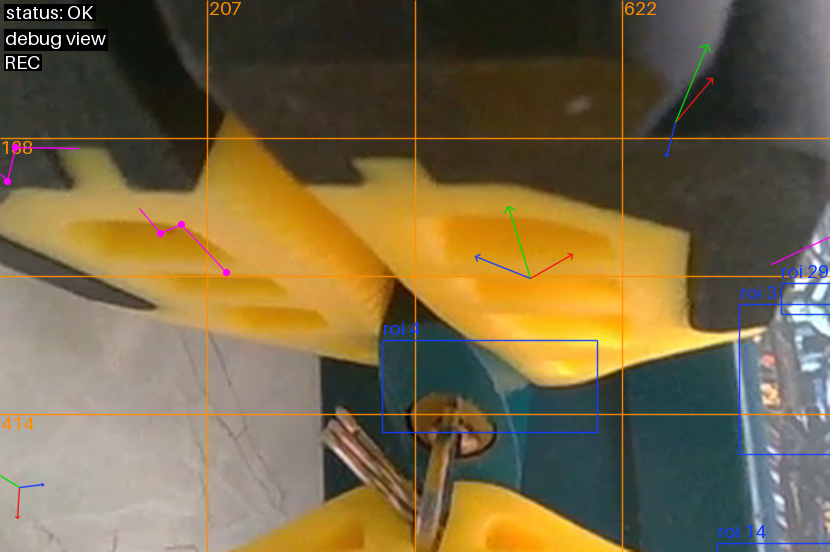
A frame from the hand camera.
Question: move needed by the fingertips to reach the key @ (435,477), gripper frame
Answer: 0 mm to the right, 11 mm up and 3 mm back.

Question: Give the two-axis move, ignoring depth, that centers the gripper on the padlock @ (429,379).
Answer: 0 mm to the right and 18 mm up.

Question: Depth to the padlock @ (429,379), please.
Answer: Around 87 mm.

